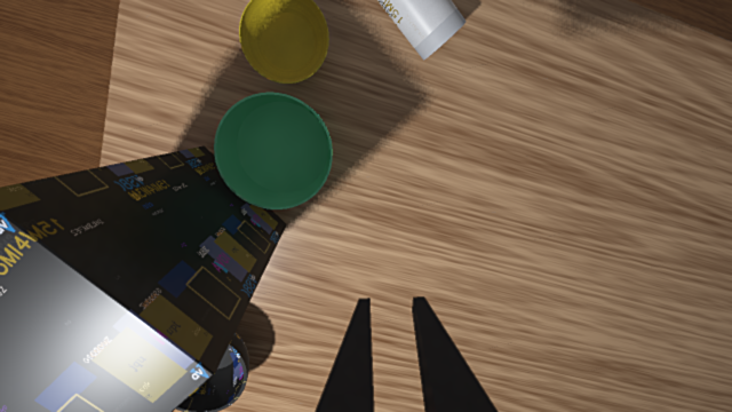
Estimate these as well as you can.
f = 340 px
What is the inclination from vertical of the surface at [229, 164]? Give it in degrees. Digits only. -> 3
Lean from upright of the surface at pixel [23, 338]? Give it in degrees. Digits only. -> 90
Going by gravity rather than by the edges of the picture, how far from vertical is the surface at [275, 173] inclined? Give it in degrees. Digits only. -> 90
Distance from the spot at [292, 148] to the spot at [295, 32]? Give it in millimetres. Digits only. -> 116
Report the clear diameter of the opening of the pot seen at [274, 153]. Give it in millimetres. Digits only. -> 106
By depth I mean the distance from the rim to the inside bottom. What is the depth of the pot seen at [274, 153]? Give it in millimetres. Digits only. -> 53
